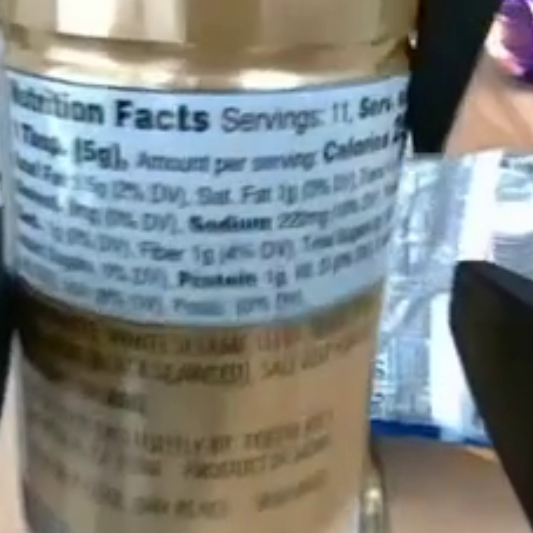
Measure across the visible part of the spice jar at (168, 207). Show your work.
True size: about 5.1 cm
Endpoints: (5, 207), (395, 207)
Apparent size = 395 - 5 = 390 px
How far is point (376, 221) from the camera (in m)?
0.098
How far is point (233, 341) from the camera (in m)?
0.090
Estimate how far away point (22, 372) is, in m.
0.104
